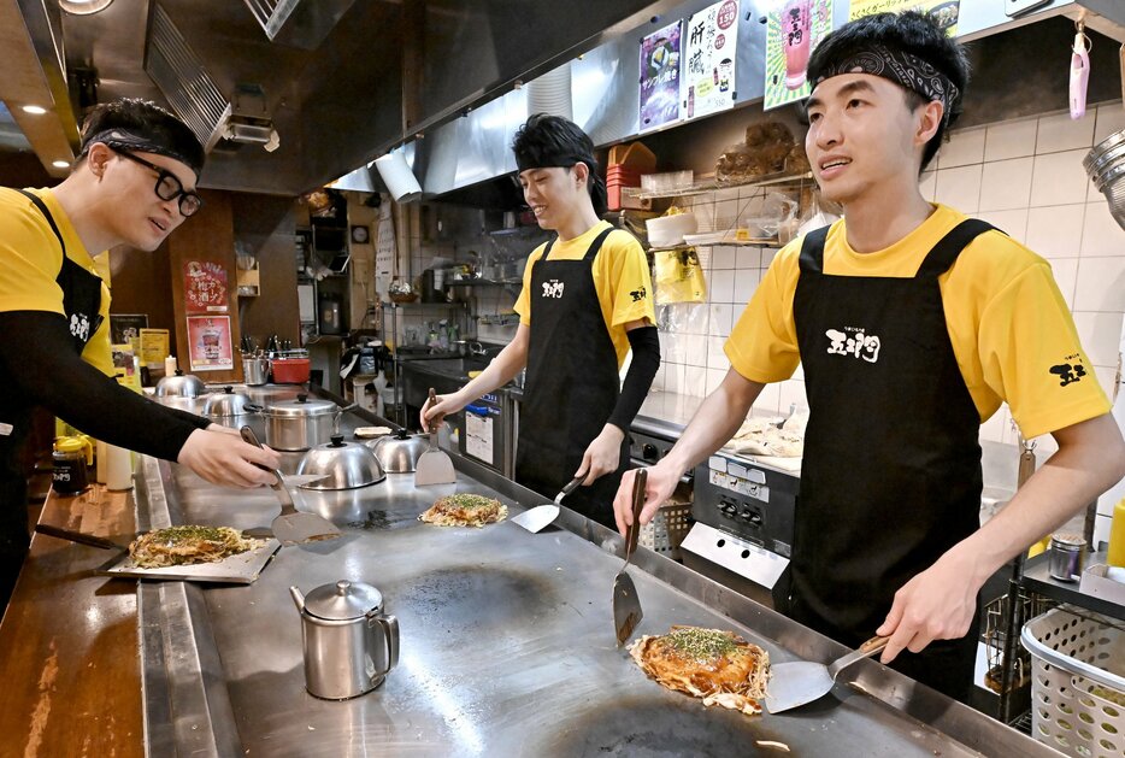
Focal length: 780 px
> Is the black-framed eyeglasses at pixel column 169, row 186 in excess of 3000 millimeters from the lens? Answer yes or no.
no
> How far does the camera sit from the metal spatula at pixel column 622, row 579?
101.9 centimeters
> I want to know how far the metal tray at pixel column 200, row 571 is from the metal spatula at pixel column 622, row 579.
62.3 centimeters
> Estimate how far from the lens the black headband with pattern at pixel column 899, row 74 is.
99.6 centimeters
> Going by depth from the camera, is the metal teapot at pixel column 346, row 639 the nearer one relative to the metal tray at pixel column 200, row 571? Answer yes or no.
yes
